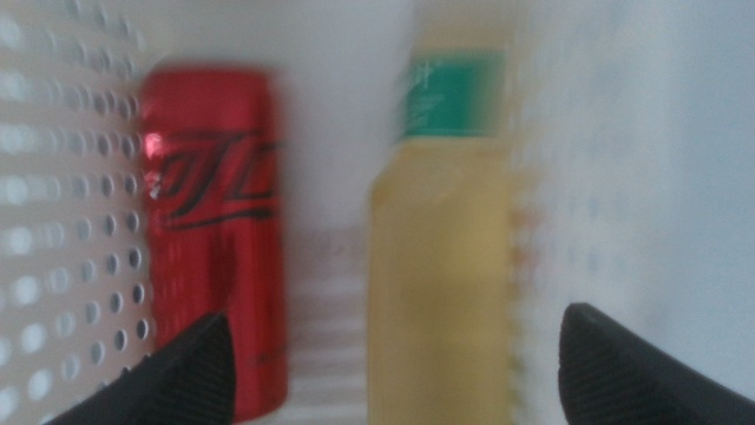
I want to know the distance between the gripper fingertips and the red can @ 214,223. Measure in cm. Around 12.2 cm.
